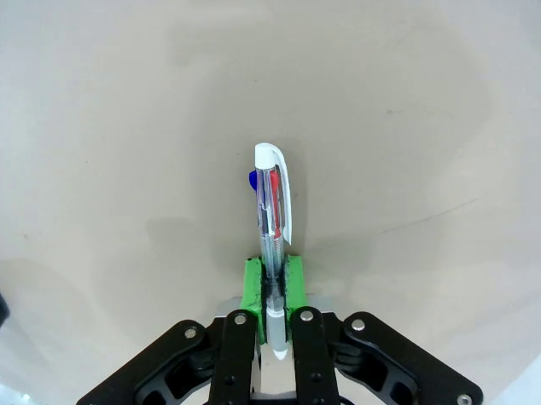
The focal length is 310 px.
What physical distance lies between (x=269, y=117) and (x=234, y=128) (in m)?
0.014

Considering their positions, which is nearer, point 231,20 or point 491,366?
point 231,20

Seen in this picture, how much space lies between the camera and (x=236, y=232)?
14.1 centimetres

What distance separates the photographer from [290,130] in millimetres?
116

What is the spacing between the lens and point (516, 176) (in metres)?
0.122

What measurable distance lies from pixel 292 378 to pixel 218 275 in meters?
0.120

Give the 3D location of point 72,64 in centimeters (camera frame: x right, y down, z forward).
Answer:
(-8.2, -5.8, 10.1)

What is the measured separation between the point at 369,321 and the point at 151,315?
0.460 ft

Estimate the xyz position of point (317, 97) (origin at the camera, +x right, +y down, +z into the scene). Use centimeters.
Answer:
(1.7, -3.9, 10.9)

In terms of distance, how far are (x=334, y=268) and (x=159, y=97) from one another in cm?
11.3

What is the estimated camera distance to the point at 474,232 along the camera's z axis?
0.140 m

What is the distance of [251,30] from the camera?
9.7cm

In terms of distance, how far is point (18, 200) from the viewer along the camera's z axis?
0.445ft

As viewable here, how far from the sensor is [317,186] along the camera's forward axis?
0.128 m

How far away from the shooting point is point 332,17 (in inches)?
3.69

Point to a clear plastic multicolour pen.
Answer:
[273,203]

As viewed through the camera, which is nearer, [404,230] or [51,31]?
[51,31]
